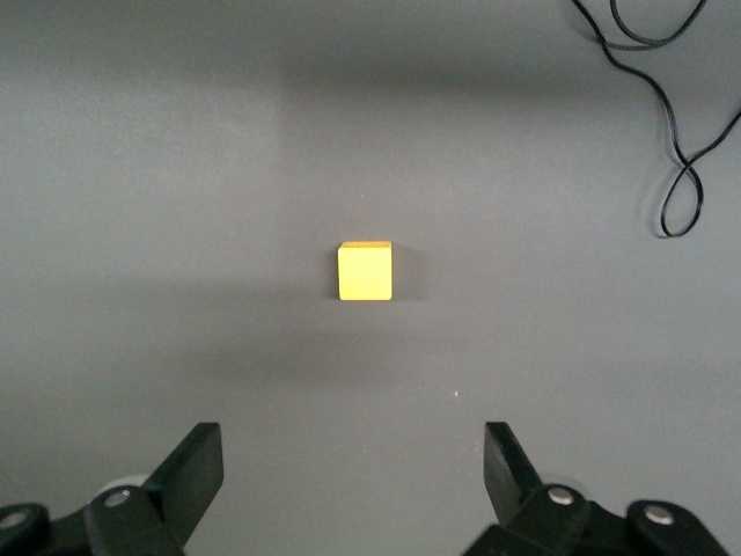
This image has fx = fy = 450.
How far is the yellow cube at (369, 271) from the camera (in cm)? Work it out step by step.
Physical size ≈ 4.9 cm
Endpoints: (338, 271), (391, 271)
Apparent size = 391 - 338 = 53 px
Distance from the camera = focal length * physical size / apparent size = 450 * 4.9 / 53 = 41.6 cm
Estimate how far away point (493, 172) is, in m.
0.45
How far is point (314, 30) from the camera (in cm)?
42.3
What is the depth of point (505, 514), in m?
0.12
